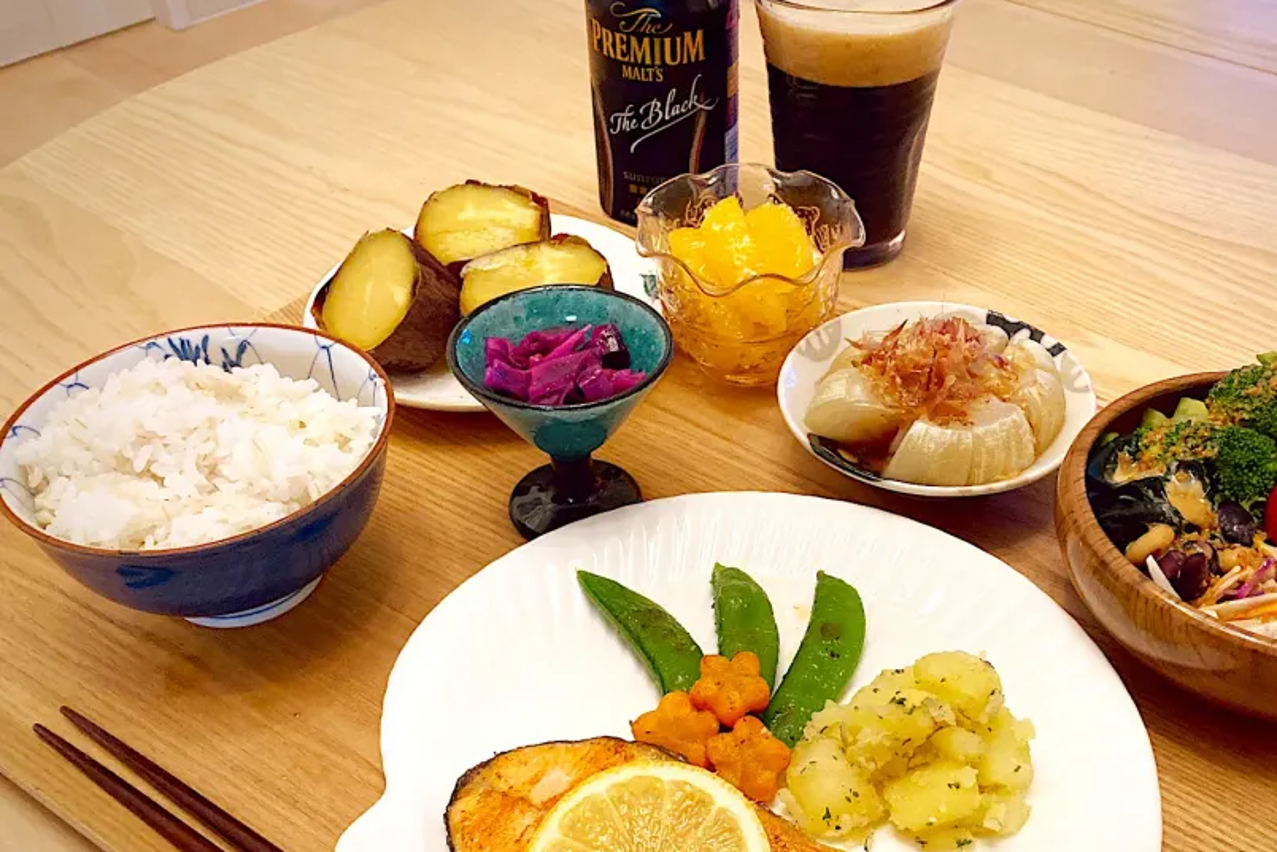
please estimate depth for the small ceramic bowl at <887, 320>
65.0 cm
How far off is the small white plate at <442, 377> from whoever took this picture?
64.9 cm
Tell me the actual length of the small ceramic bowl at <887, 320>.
11.6 cm
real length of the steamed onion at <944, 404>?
8.9 cm
